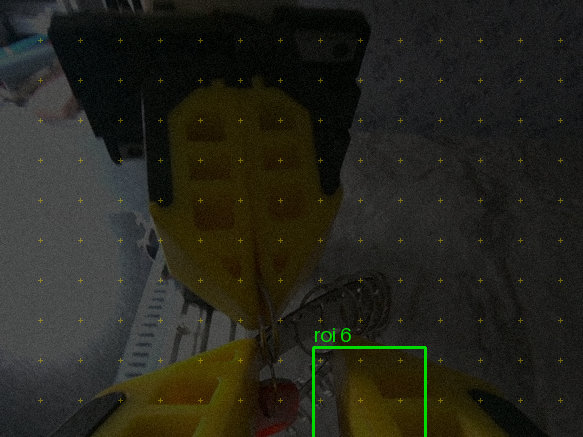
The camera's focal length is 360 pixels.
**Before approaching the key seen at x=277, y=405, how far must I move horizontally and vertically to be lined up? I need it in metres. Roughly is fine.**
left 0.01, then down 0.01

